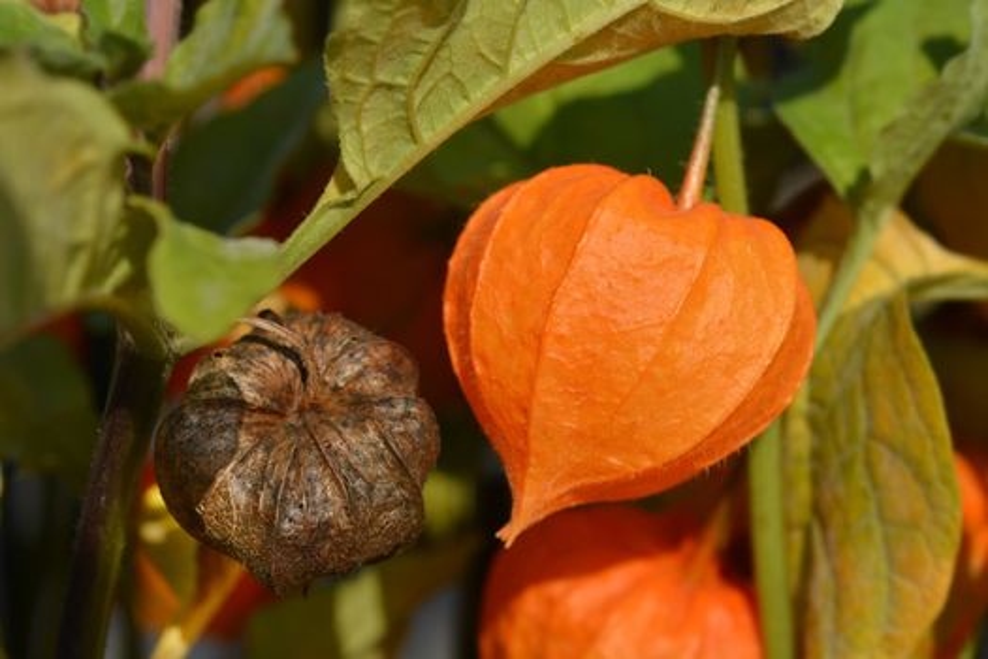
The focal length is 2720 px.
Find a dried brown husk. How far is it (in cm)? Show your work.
Pixel: (302, 449)
Endpoints: (170, 509), (422, 400)
Span in the image = √((422 − 170)² + (509 − 400)²) = 275 px
Real span ≈ 3.6 cm
Depth = focal length × real span ÷ span in the image = 2720 × 3.6 ÷ 275 = 35.6 cm
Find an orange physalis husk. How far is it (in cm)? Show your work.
Pixel: (618, 334)
Endpoints: (452, 345), (813, 322)
Span in the image = √((813 − 452)² + (345 − 322)²) = 362 px
Real span ≈ 4.8 cm
Depth = focal length × real span ÷ span in the image = 2720 × 4.8 ÷ 362 = 36.1 cm
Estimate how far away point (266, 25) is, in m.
0.32
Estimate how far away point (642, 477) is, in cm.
36.4
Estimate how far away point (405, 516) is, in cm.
35.8
